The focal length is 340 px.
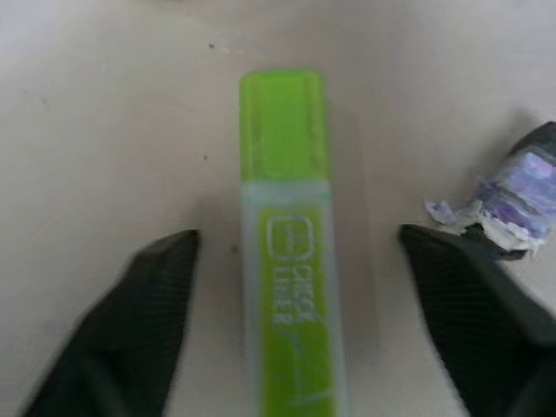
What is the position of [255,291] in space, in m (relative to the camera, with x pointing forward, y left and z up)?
(0.087, 0.004, -0.021)

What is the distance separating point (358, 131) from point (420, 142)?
21 millimetres

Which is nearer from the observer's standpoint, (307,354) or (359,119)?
(307,354)

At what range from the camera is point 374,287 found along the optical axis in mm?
103

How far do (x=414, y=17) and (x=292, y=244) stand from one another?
0.10m

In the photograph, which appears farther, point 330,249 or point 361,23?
point 361,23

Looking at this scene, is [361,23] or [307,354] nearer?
[307,354]

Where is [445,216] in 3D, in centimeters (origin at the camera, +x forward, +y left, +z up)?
(10.8, -5.5, -0.3)

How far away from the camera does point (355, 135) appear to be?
0.378ft

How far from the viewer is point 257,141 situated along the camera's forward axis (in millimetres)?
95

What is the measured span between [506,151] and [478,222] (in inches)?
1.27

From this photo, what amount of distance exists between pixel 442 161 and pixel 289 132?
55 millimetres

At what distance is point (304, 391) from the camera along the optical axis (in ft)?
0.26

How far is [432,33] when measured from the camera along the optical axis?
0.13 m

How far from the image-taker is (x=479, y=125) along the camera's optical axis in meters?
0.12

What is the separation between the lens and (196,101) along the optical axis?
119 mm

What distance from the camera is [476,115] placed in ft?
0.39

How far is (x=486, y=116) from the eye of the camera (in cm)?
11.7

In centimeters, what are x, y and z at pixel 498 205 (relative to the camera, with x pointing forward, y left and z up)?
(9.9, -6.6, 0.1)

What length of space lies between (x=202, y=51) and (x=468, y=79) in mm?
97
